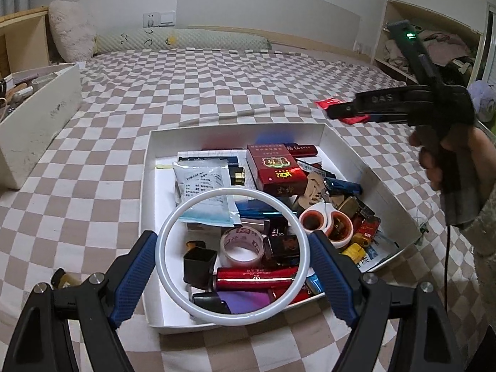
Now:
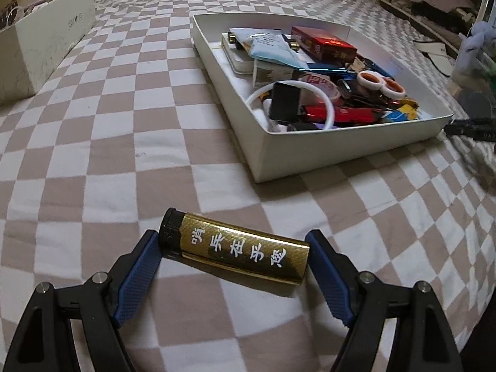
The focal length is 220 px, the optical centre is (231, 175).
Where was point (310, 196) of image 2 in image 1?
[204, 351]
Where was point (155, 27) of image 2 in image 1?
[128, 127]
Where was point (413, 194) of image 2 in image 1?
[328, 347]
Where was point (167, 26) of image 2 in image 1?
[138, 127]
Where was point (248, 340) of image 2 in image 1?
out of view
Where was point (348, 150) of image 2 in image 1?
hidden
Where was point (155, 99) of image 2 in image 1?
[103, 237]
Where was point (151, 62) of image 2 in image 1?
[110, 183]
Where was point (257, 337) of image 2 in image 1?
out of view
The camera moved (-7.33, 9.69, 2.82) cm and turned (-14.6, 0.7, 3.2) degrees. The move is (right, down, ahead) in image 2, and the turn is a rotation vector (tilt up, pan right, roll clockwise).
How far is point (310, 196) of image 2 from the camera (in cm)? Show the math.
In image 1: (204, 351)
Lens distortion: too large to triangulate
Depth: about 14.8 cm
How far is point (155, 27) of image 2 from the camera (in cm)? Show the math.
In image 1: (128, 127)
Lens distortion: too large to triangulate
Depth: about 32.3 cm
